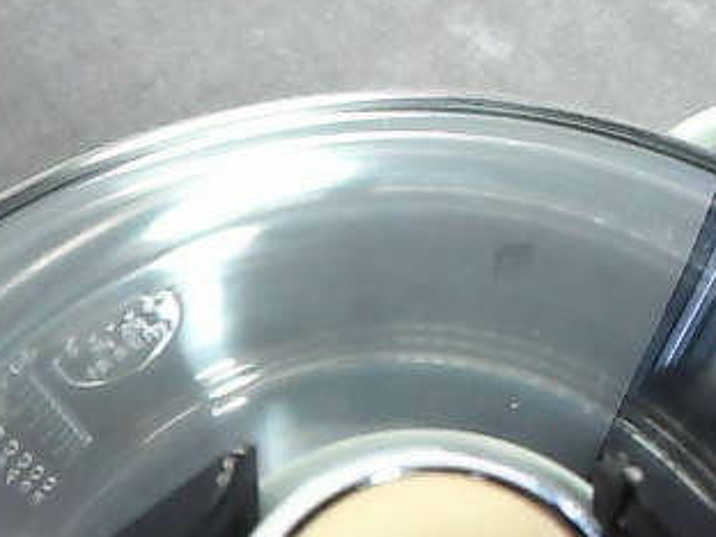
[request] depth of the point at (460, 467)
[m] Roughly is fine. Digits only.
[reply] 0.11
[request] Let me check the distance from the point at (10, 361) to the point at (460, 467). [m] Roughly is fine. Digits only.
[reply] 0.12
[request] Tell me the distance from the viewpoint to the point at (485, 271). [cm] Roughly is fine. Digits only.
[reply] 21
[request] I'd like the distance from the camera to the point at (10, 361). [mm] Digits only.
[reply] 199
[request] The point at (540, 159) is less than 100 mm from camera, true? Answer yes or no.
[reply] no
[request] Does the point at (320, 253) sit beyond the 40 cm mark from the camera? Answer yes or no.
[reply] no
